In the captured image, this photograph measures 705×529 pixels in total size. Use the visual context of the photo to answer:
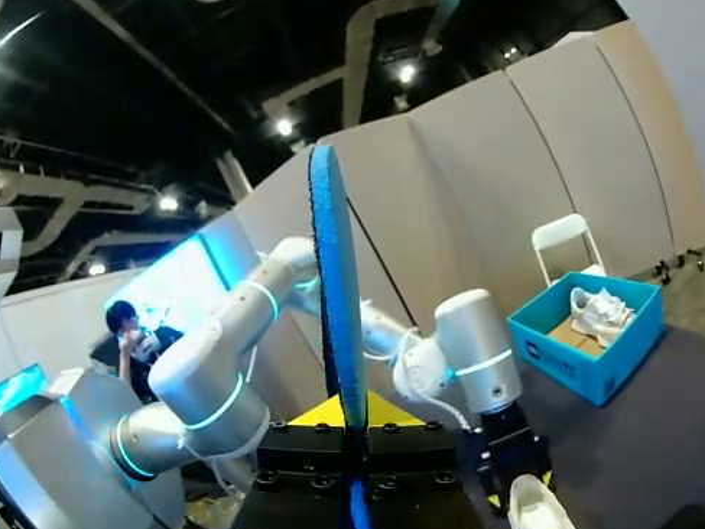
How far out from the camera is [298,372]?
212.6cm

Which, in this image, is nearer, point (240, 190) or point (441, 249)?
point (441, 249)

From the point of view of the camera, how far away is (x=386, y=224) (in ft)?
5.82

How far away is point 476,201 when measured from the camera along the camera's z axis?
1.94m

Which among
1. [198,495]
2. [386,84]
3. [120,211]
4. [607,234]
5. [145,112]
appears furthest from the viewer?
[386,84]

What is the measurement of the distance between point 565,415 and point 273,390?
6.417ft

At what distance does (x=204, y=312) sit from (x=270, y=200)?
0.88 metres

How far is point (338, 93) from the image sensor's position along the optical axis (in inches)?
188.37

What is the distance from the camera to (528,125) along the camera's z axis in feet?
5.52

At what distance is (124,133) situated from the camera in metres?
3.21

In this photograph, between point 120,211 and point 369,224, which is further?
point 120,211

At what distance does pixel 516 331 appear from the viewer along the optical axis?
0.75m

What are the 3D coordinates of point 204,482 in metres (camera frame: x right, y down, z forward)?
(-1.372, 1.951, 1.998)

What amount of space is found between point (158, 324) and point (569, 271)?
117.80 inches

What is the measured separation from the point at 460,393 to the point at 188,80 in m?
4.58

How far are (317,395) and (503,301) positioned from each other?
5.162 feet

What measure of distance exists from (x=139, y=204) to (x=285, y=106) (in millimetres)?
3032

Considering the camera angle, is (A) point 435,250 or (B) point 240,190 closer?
(A) point 435,250

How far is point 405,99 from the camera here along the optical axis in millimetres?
4953

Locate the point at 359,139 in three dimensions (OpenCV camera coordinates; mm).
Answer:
(37, -770, 1762)

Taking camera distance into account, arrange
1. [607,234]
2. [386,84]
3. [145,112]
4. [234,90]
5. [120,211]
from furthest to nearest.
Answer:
[386,84]
[120,211]
[234,90]
[145,112]
[607,234]

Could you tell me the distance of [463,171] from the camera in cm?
191.4

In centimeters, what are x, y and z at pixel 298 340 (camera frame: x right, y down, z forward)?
(-39.7, 55.0, 214.7)
